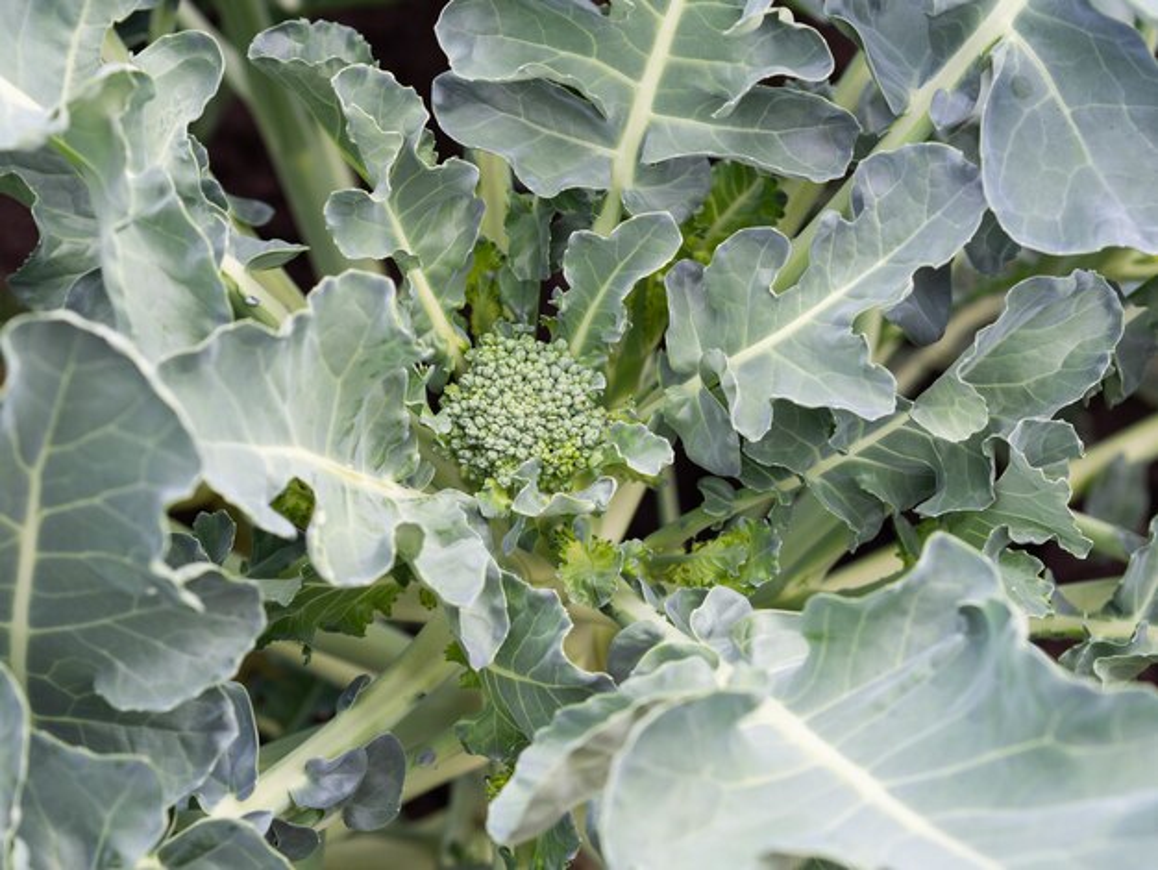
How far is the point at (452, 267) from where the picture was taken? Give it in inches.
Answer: That's 28.9 inches.
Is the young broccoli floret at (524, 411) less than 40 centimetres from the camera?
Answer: no
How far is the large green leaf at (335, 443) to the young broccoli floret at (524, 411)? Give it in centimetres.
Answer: About 9.2 centimetres apart.
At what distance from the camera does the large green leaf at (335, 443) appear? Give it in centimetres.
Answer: About 64.6 centimetres from the camera.
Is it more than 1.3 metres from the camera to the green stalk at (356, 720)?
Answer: no
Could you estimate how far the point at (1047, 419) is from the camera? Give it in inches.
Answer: Estimated at 28.3 inches.
